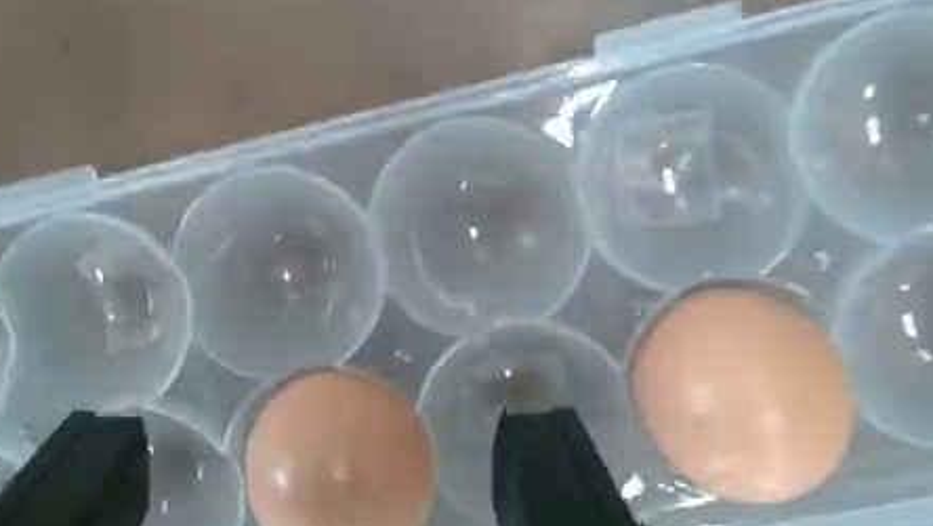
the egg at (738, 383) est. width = 0.040m
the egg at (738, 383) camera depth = 0.161m
